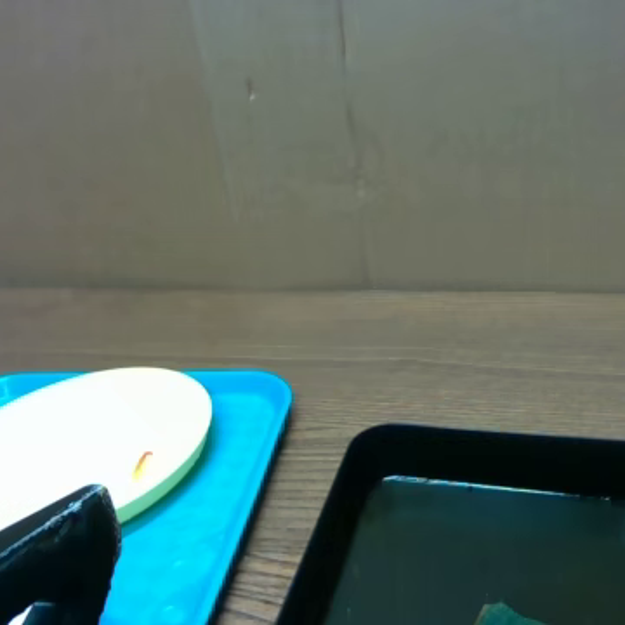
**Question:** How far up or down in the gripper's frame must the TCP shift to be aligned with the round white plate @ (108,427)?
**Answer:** 18.9 cm down

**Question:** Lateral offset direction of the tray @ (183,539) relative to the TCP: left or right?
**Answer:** left

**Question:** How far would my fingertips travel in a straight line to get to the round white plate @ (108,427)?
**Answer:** 39.9 cm

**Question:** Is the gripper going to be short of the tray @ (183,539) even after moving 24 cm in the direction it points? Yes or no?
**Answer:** no

